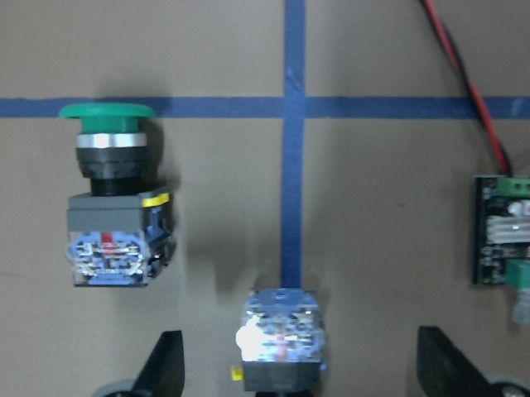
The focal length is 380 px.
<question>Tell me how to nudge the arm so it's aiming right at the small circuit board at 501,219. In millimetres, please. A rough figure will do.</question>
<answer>That's 88 millimeters right and 48 millimeters up.</answer>
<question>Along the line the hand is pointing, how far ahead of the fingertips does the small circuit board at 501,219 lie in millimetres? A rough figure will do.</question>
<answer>11 millimeters ahead.</answer>
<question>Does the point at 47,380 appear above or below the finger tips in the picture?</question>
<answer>In the picture, the point at 47,380 is below the finger tips.</answer>
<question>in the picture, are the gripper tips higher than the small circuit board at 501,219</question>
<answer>No.</answer>
